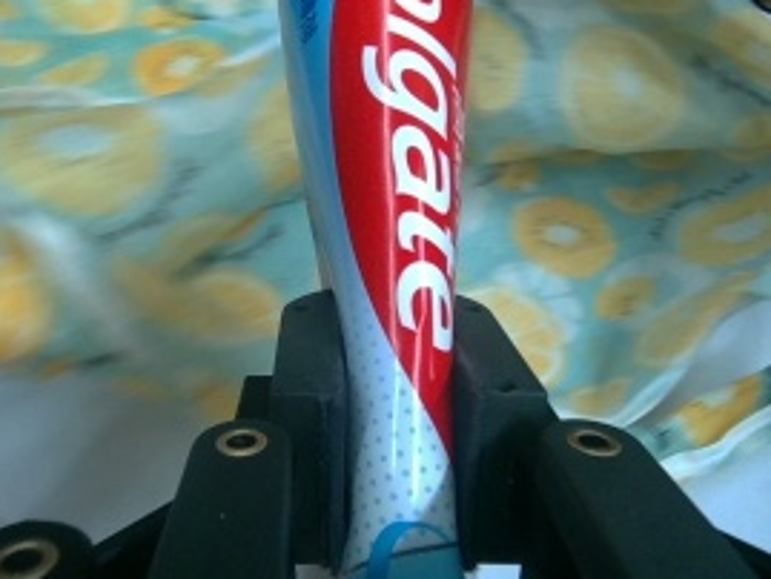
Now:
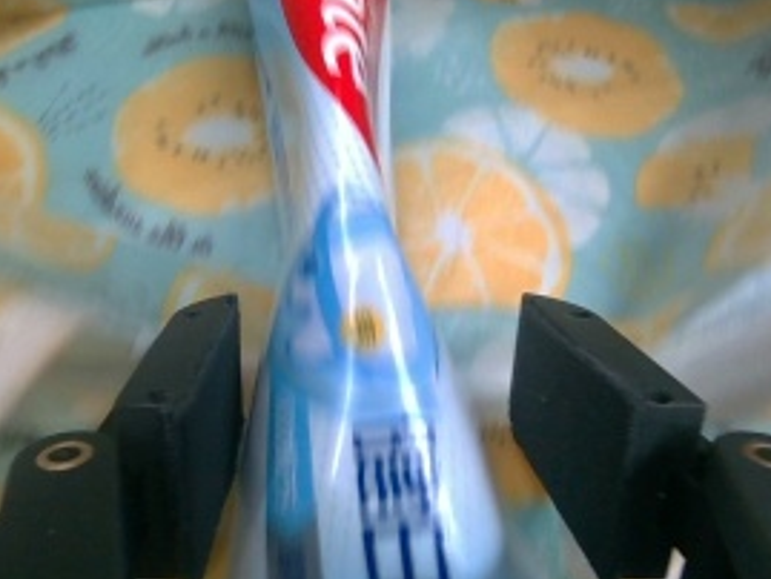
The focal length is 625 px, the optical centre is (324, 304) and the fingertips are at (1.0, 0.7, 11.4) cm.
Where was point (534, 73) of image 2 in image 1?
[536, 238]
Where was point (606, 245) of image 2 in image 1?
[583, 341]
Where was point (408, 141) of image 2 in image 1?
[473, 286]
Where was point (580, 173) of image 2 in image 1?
[566, 299]
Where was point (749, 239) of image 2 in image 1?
[653, 339]
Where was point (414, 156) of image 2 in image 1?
[478, 294]
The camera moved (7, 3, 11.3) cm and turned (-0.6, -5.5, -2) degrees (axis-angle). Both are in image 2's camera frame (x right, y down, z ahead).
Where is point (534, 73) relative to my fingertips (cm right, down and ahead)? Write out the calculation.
Match in image 1: (536, 238)
Lens distortion: small
Corrected for the turn = (536, 238) rotated by (0.6, 5.5, 2) degrees = (608, 237)
Shift in y = 237 - 73 = 164 px
Pixels from centre = 237 - 304 = -67 px
Depth = (focal length × move down - pixels from centre × move ahead) / shift = (625 × 3 - (-67) × 11.3) / 164 = (1875 - (-757.1)) / 164 = 2632.1 / 164 = 16.0 cm
Right of the camera = (x - centre x) × depth / focal length = (534 - 324) × 16.0 / 625 = 5.4 cm
Down from the camera = (y - centre y) × depth / focal length = (73 - 304) × 16.0 / 625 = -5.9 cm
Offset = (right, down, depth) - fingertips = (5.4, -5.9, 16.0) - (1.0, 0.7, 11.4) = (4.4, -6.6, 4.6) cm
If I closed now, would that point be between the fingertips? no
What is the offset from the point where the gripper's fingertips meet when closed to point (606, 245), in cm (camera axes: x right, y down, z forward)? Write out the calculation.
Match in image 1: (583, 341)
Lens distortion: small
Corrected for the turn = (583, 341) rotated by (0.6, 5.5, 2) degrees = (655, 346)
Shift in y = 346 - 245 = 101 px
Pixels from centre = 346 - 304 = 42 px
Depth = (focal length × move down - pixels from centre × move ahead) / shift = (625 × 3 - 42 × 11.3) / 101 = (1875 - 474.6) / 101 = 1400.4 / 101 = 13.9 cm
Right of the camera = (x - centre x) × depth / focal length = (606 - 324) × 13.9 / 625 = 6.3 cm
Down from the camera = (y - centre y) × depth / focal length = (245 - 304) × 13.9 / 625 = -1.3 cm
Offset = (right, down, depth) - fingertips = (6.3, -1.3, 13.9) - (1.0, 0.7, 11.4) = (5.3, -2.0, 2.5) cm
If I closed now, would that point be between the fingertips? no
